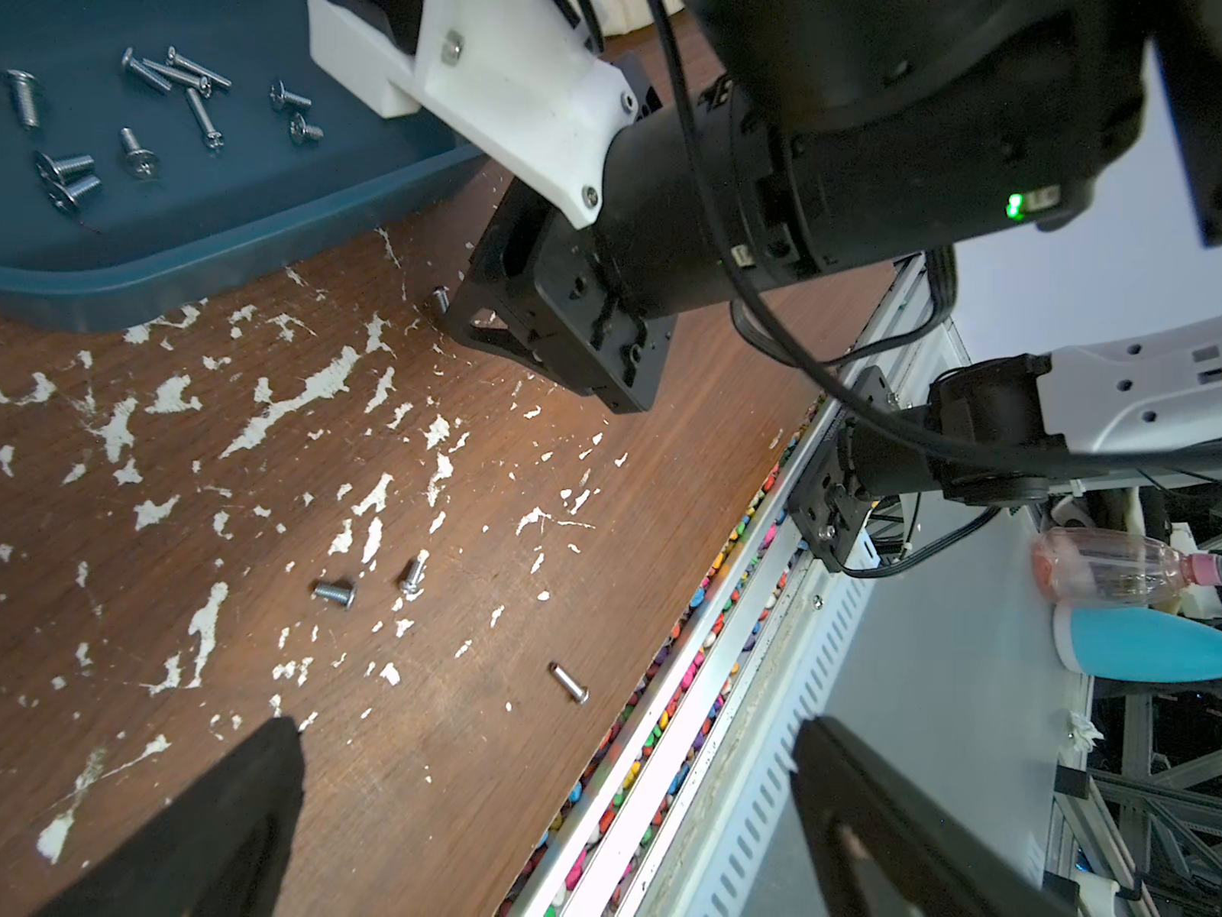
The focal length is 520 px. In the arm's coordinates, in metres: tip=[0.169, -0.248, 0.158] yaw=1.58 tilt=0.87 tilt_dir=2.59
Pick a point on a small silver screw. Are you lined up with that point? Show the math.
Small silver screw: pixel (24, 84)
Spot straight below the gripper: (357, 656)
Gap right in the image ≈ -0.131 m
Gap up in the image ≈ 0.187 m
Image right, in the arm's axes = (cos(yaw), sin(yaw)) = (cos(1.58), sin(1.58)) = (-0.009, 1.000)
Image up, in the arm's axes = (-sin(yaw), cos(yaw)) = (-1.000, -0.009)
Move = gap right × image right + gap up × image up = -0.131 × (-0.009, 1.000) + 0.187 × (-1.000, -0.009) = (-0.186, -0.133) m
New position = tip + move = (0.169, -0.248) + (-0.186, -0.133) = (-0.017, -0.381) m
Distance to move = √((-0.186)² + (-0.133)²) = 0.229 m
Lined up (within 0.02 m)? 0.229 ≥ 0.02, so no
